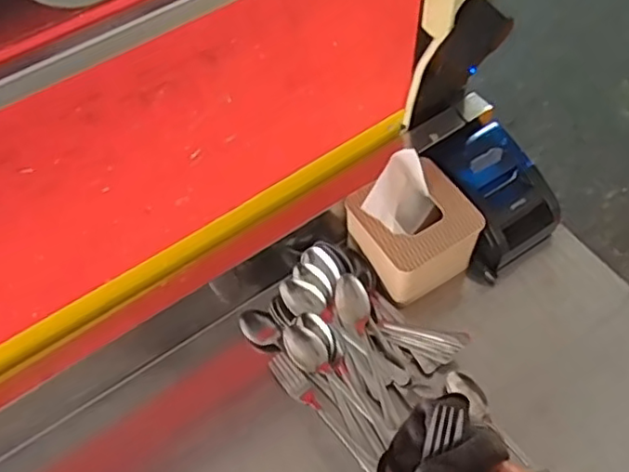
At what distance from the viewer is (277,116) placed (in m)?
0.64

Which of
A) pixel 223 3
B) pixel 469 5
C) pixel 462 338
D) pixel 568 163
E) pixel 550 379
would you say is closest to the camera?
pixel 223 3

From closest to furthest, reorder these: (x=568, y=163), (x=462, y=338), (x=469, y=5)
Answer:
1. (x=469, y=5)
2. (x=462, y=338)
3. (x=568, y=163)

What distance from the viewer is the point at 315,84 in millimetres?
640

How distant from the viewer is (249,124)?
626mm

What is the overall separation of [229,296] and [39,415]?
0.815 ft

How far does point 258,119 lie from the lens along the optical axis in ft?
2.07

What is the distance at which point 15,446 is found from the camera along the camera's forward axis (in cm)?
71.6

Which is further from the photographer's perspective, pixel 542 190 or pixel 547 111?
pixel 547 111

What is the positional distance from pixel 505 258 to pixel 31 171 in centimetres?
53.1

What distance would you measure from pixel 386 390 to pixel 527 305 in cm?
22.0

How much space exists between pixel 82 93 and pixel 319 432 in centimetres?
41.9

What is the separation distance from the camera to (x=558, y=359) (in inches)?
29.63

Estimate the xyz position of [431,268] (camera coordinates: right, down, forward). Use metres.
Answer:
(0.141, 0.040, 0.737)

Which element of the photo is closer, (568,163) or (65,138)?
(65,138)

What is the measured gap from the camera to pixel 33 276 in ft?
1.96

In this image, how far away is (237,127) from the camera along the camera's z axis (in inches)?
24.39

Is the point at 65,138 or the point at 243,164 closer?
the point at 65,138

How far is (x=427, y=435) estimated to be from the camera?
1.421 feet

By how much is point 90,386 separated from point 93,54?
417mm

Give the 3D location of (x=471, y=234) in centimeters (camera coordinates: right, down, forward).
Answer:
(18.5, -0.2, 72.0)

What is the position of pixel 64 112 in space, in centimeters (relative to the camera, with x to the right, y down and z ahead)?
(-19.2, -9.5, 49.0)

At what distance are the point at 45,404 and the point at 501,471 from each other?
1.710 ft
